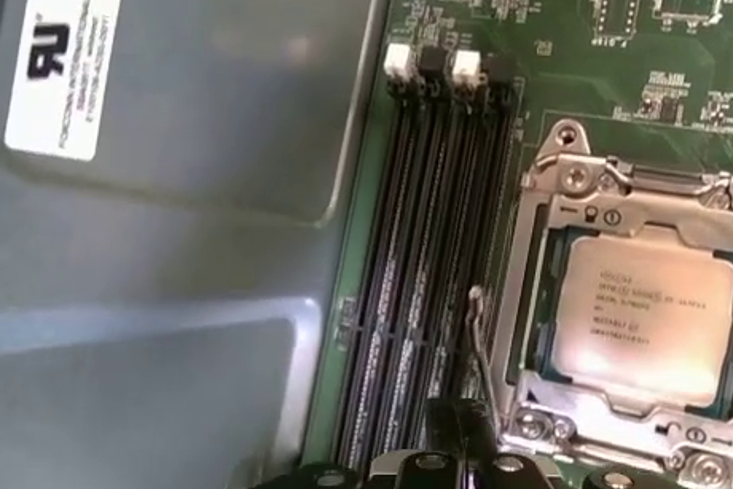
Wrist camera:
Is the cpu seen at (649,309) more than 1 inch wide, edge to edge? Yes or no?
yes

